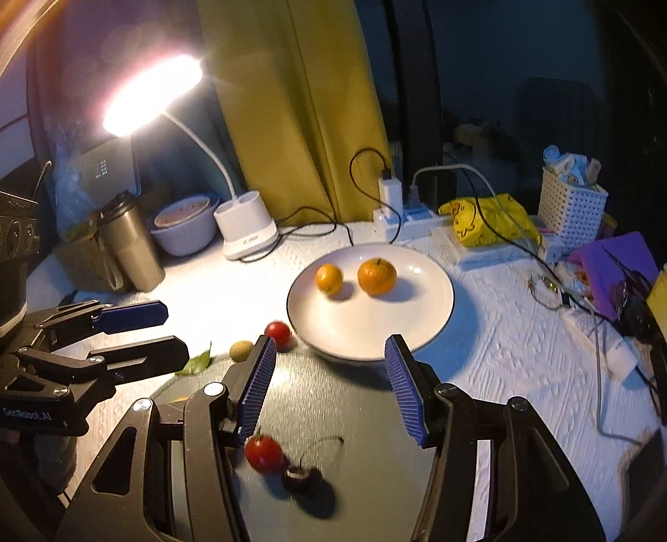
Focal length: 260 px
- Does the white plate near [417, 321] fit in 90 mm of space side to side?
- no
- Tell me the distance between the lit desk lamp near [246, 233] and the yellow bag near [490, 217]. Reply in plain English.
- Estimated: 390 mm.
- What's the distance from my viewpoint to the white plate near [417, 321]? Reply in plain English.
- Somewhere near 251 mm.
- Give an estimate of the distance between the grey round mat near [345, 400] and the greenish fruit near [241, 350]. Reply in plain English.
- Just about 110 mm.
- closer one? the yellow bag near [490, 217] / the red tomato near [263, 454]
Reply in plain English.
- Going with the red tomato.
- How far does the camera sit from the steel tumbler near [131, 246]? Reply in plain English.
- 315 mm from the camera.
